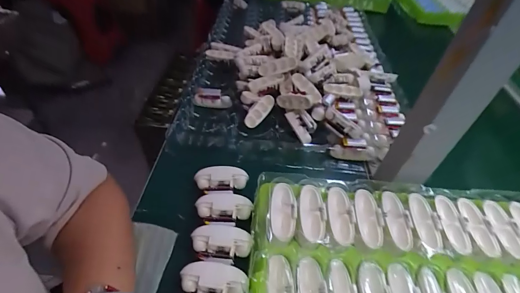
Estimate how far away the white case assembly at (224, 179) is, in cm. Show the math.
Edge pixels: (193, 178), (249, 176)
Actual size: about 7.1 cm
Size in the image = sqrt((249 - 193)^2 + (178 - 176)^2) = 56 px
Focal length: about 280 px
Distance from the camera = focal length * actual size / size in the image = 280 * 7.1 / 56 = 35.5 cm
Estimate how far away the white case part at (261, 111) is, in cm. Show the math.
Edge pixels: (272, 96), (245, 125)
Actual size: about 6.2 cm
Size in the image = sqrt((272 - 245)^2 + (125 - 96)^2) = 40 px
Distance from the camera = focal length * actual size / size in the image = 280 * 6.2 / 40 = 43.4 cm
